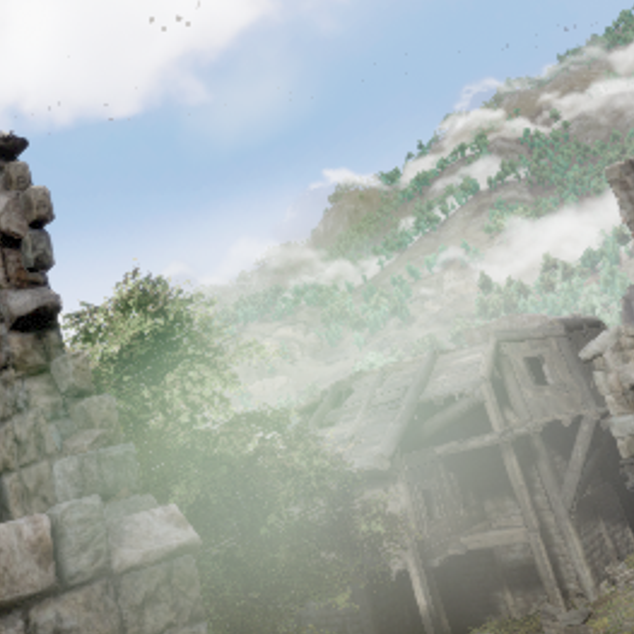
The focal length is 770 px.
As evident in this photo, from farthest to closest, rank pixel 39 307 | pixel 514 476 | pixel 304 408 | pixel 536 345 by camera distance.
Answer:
pixel 304 408 > pixel 536 345 > pixel 514 476 > pixel 39 307

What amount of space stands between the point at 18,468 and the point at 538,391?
23083 mm

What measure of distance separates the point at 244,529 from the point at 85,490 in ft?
27.3

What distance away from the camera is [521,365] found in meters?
27.8

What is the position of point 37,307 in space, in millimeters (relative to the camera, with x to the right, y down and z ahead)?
(-2454, -118, 6644)

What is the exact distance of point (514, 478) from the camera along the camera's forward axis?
25696 millimetres

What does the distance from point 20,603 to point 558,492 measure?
24.7 meters

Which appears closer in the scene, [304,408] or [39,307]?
[39,307]

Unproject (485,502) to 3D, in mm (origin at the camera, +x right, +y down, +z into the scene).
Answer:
(5550, 5915, 28614)

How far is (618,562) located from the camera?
89.4 feet

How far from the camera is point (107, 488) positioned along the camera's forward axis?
599 cm

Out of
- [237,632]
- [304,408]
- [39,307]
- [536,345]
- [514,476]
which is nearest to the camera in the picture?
[39,307]

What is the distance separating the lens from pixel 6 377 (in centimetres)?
670

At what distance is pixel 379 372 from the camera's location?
30675mm

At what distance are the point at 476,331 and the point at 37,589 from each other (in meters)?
65.3

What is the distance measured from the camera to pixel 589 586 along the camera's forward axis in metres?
26.8

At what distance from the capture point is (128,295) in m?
15.8

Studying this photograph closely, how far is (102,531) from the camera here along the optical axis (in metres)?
5.10

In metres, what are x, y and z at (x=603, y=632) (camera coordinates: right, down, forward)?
(7.42, 7.97, 23.28)

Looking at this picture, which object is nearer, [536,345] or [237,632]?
[237,632]

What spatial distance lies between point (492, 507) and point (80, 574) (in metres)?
25.0

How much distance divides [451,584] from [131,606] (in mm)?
25891

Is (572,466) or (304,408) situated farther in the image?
(304,408)
